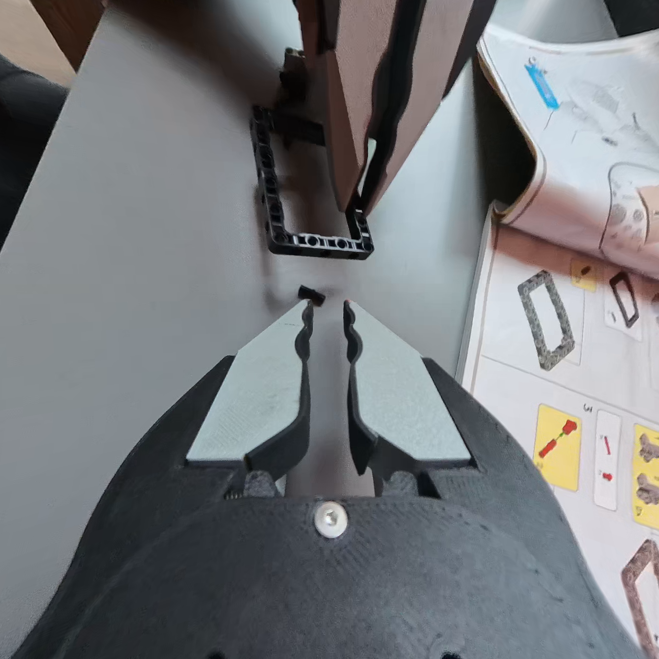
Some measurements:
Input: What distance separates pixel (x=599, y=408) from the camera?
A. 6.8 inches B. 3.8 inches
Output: A
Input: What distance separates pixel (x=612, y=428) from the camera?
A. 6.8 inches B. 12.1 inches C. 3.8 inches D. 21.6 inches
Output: A
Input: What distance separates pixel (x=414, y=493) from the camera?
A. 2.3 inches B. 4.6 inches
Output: A
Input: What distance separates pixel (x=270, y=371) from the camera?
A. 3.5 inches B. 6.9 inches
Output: A
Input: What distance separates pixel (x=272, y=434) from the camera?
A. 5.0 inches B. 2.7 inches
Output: B
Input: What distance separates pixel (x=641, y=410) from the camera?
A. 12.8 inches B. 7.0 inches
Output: B
